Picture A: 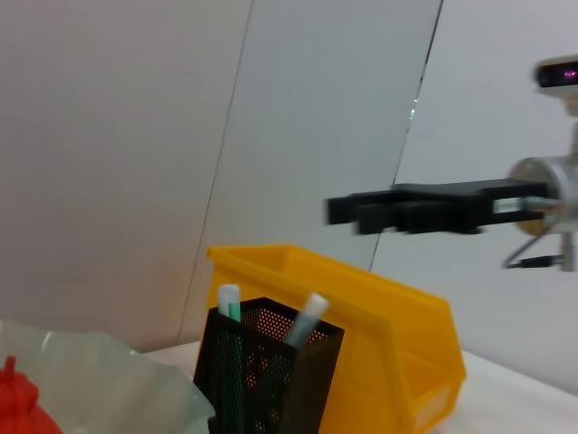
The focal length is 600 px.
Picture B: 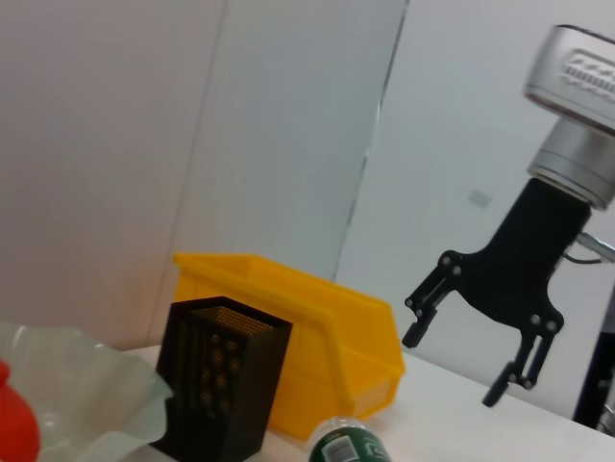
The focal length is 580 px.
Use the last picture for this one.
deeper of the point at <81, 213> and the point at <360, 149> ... The point at <360, 149>
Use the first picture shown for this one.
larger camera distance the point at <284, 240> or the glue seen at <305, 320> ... The point at <284, 240>
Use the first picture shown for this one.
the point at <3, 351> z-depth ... 41cm
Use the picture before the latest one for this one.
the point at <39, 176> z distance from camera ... 44cm
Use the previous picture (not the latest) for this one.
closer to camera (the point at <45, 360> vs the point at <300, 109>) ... The point at <45, 360>
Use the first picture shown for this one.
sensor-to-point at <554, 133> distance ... 82cm
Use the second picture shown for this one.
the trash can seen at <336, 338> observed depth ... 49cm
